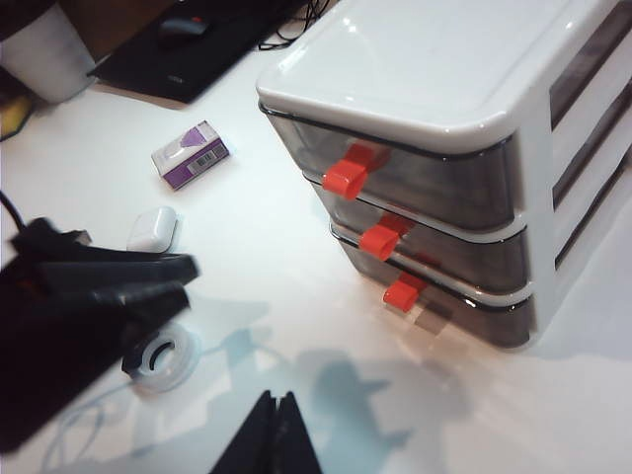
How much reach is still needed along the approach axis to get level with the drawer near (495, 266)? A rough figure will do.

10cm

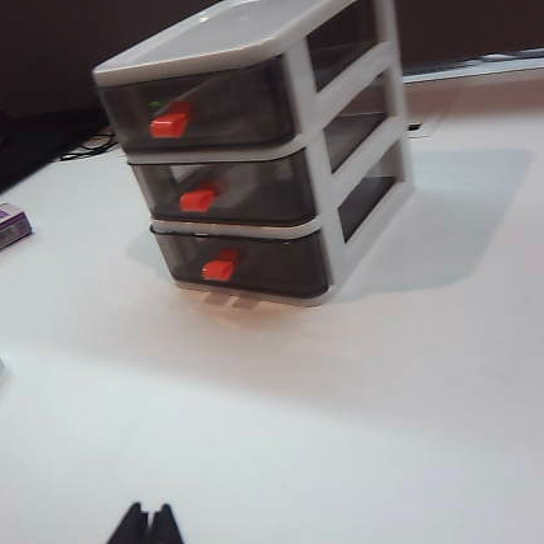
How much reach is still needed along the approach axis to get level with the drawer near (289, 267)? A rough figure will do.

25cm

